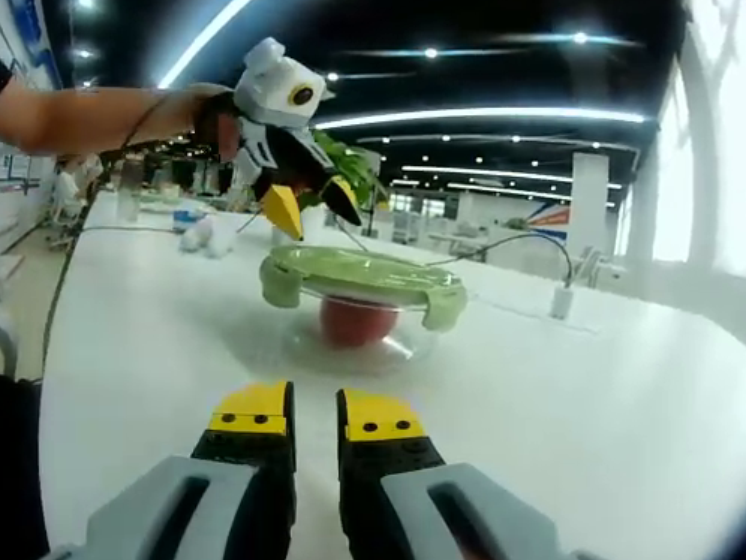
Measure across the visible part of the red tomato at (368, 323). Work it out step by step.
Real span ~ 6.6 cm
Endpoints: (321, 323), (394, 323)
Span in the image = 394 - 321 = 73 px
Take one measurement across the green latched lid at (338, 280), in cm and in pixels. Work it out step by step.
Real span ~ 16.0 cm
Endpoints: (259, 269), (467, 300)
Span in the image = sqrt((467 - 259)**2 + (300 - 269)**2) = 210 px
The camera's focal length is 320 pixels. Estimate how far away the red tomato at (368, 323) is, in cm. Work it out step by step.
Distance = focal length * real span / span in the image = 320 * 6.6 / 73 = 28.9 cm
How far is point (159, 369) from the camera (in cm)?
17.4
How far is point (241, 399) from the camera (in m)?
0.085
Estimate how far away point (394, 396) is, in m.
0.194
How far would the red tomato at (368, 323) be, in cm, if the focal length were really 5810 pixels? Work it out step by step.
Distance = focal length * real span / span in the image = 5810 * 6.6 / 73 = 525.3 cm
